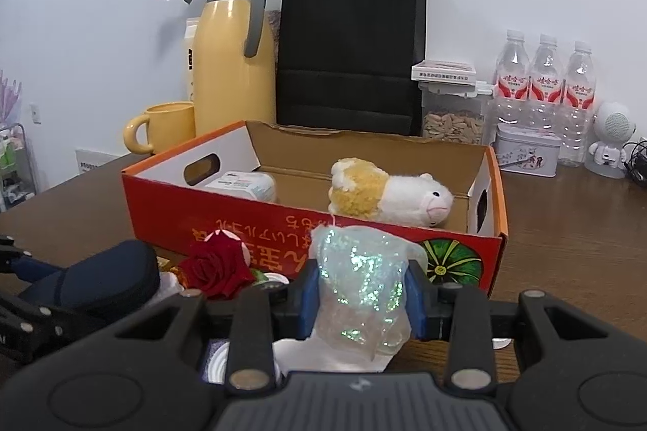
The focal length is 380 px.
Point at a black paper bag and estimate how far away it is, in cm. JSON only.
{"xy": [351, 21], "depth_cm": 60.2}
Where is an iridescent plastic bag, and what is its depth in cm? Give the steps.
Pixel: (362, 261)
Opposite edges: (345, 348), (374, 228)
Apparent span = √((374 − 345)² + (348 − 228)²) = 123 px
Physical span ≈ 4.6 cm
Depth = focal length × physical span / apparent span = 380 × 4.6 / 123 = 14.2 cm
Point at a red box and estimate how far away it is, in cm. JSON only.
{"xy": [171, 206], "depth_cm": 29.2}
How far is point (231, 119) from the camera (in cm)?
56.2
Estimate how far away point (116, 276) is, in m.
0.195
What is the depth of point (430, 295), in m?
0.104
